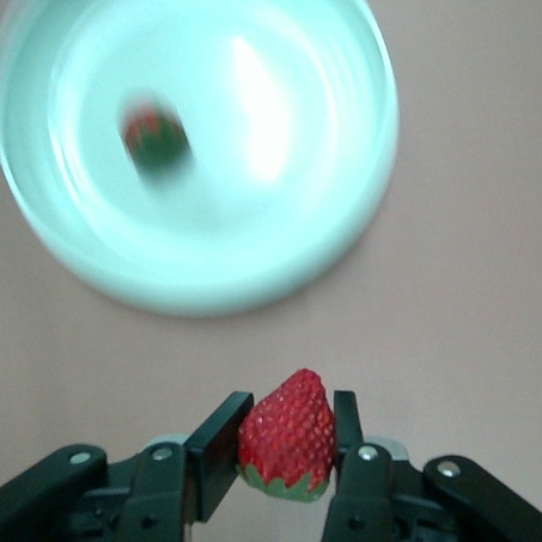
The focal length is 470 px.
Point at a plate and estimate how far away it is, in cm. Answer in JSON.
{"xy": [268, 60], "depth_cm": 25.2}
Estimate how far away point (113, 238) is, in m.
0.236
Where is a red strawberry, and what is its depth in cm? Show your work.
Position in the image: (286, 437)
Edges: (286, 381), (286, 498)
Size in pixels = 498 - 381 = 117 px
Actual size: about 3.3 cm
Depth = focal length * actual size / size in pixels = 470 * 3.3 / 117 = 13.3 cm
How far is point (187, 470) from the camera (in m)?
0.106
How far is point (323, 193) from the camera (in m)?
0.244
